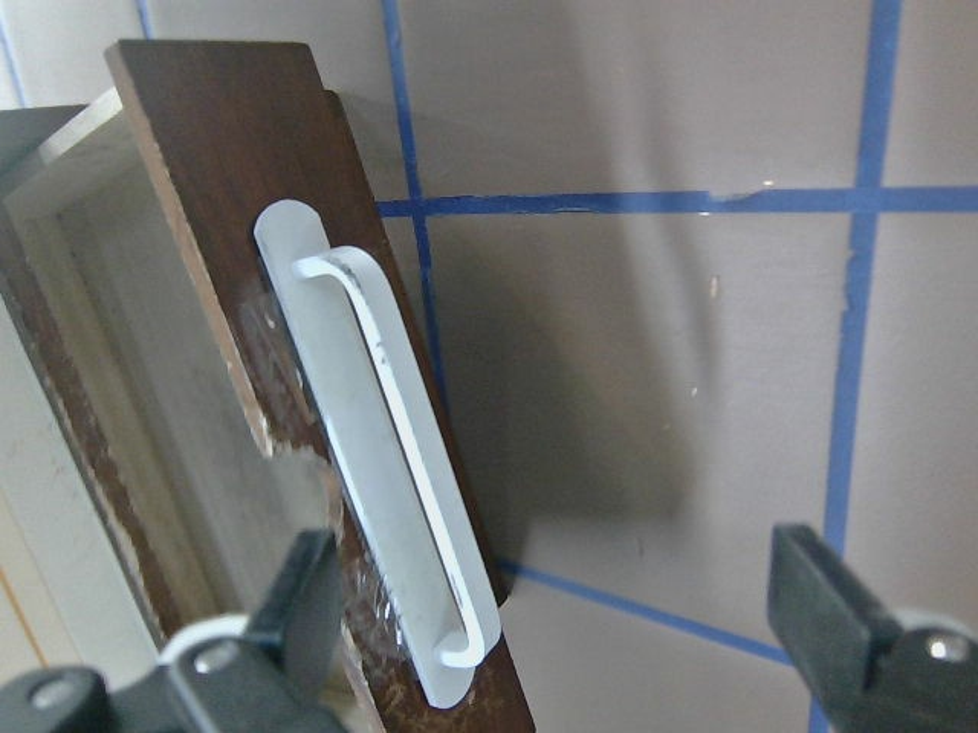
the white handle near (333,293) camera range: 10 inches
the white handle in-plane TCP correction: left by 3 inches; up by 2 inches
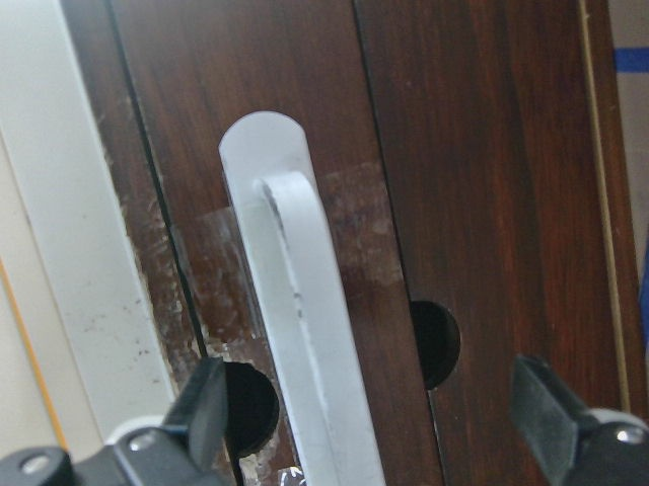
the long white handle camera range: 6 inches
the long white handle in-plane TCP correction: left by 1 inch; up by 3 inches
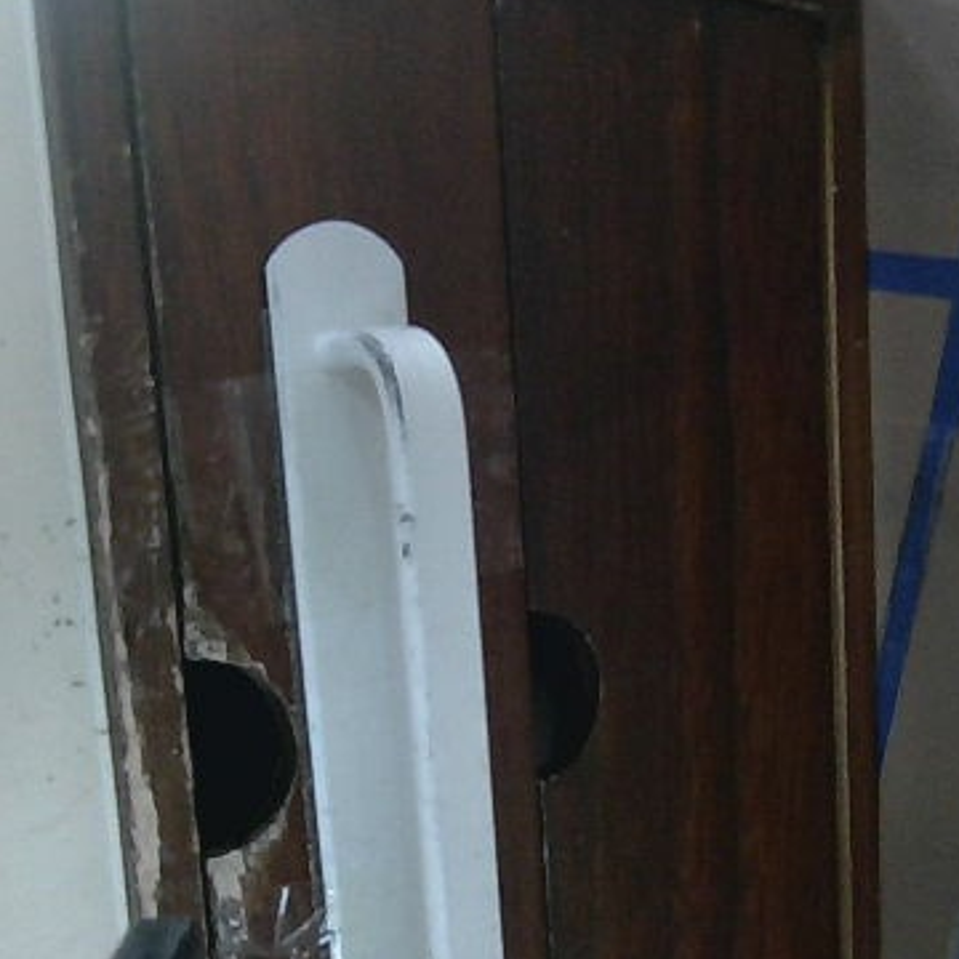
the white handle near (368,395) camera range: 9 inches
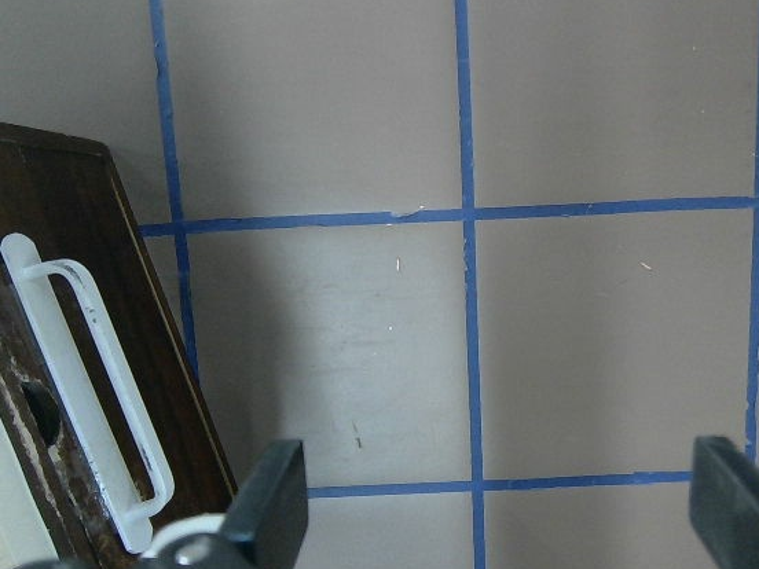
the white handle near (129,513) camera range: 15 inches
